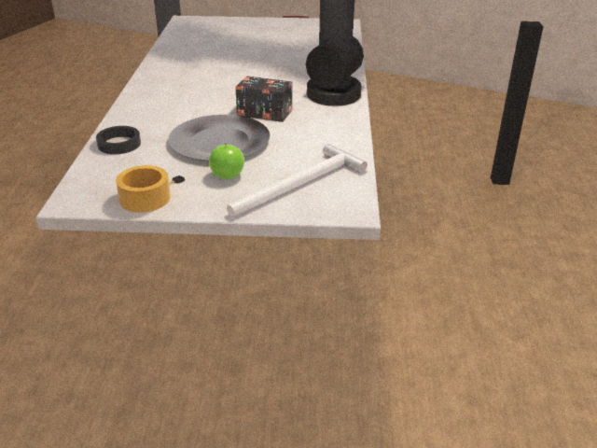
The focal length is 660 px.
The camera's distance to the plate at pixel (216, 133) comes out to 1.54 meters.
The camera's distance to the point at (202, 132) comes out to 1.55 meters.
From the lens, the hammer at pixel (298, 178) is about 1.34 meters away.
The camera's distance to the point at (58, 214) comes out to 1.26 meters.
